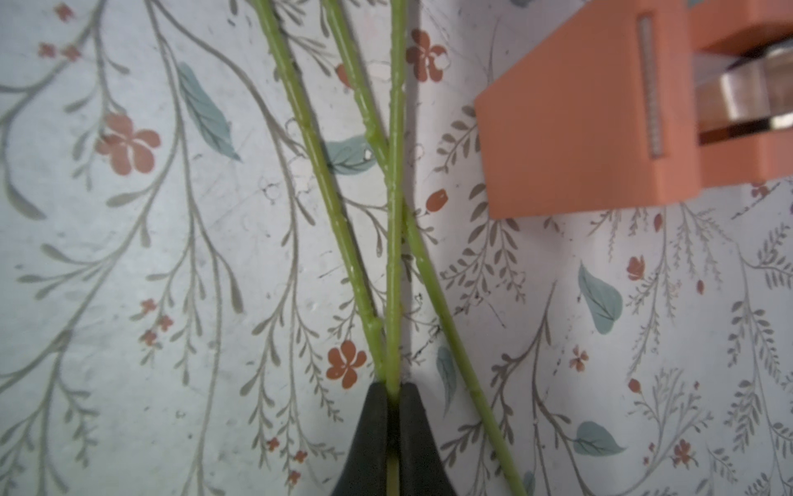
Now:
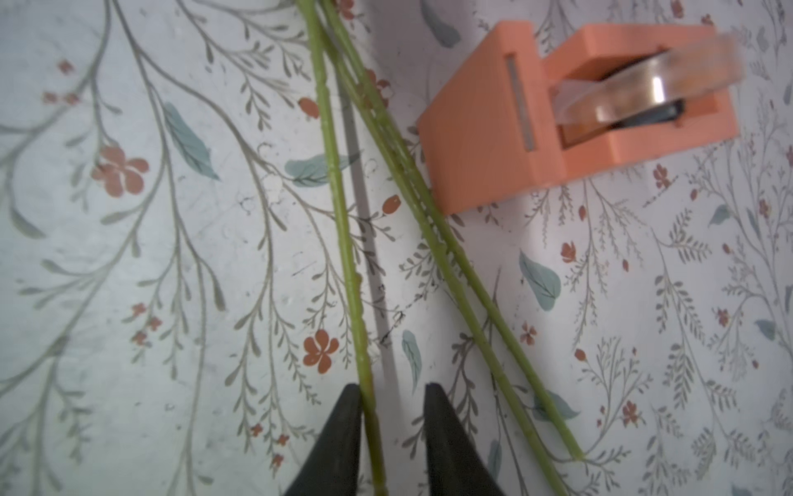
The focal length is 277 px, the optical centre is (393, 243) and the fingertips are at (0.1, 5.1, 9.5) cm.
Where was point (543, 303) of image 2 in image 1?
[600, 325]
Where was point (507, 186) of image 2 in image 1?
[607, 199]
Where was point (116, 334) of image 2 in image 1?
[124, 331]
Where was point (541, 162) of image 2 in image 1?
[669, 174]
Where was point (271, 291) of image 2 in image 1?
[295, 294]
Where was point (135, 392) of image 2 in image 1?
[144, 396]
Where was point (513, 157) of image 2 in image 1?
[628, 162]
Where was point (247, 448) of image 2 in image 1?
[262, 462]
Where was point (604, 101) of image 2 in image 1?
[761, 88]
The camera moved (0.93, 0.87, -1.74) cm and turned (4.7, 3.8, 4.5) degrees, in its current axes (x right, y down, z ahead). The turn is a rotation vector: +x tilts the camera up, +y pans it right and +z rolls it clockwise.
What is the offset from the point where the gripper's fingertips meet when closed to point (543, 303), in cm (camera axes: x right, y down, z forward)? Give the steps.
In image 1: (600, 325)
Lens distortion: small
With the camera's turn undone = (600, 325) rotated by (-4.7, -3.8, -4.5) degrees = (584, 330)
Parallax in x = 584 - 543 = 41 px
Pixels from centre = 584 - 393 = 191 px
Depth = (focal length * move right - pixels from centre * move ahead) / parallax = (277 * 0.93 - 191 * (-1.74)) / 41 = (257.61 - (-332.34)) / 41 = 589.95 / 41 = 14.4 cm
Right of the camera ~ 7.8 cm
Down from the camera ~ 2.9 cm
From the fingertips = (right, down, depth) - fingertips = (7.8, 2.9, 14.4) - (0.1, 5.1, 9.5) = (7.7, -2.2, 4.9) cm
Would the fingertips close on that exact spot? no
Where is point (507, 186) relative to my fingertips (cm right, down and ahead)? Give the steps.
In image 1: (607, 199)
Lens distortion: small
With the camera's turn undone = (607, 199) rotated by (-4.7, -3.8, -4.5) degrees = (574, 209)
Parallax in x = 574 - 507 = 67 px
Pixels from centre = 574 - 393 = 181 px
Depth = (focal length * move right - pixels from centre * move ahead) / parallax = (277 * 0.93 - 181 * (-1.74)) / 67 = (257.61 - (-314.94)) / 67 = 572.55 / 67 = 8.5 cm
Right of the camera ~ 3.5 cm
Down from the camera ~ -1.6 cm
From the fingertips = (right, down, depth) - fingertips = (3.5, -1.6, 8.5) - (0.1, 5.1, 9.5) = (3.4, -6.7, -1.0) cm
Would the fingertips close on that exact spot? no
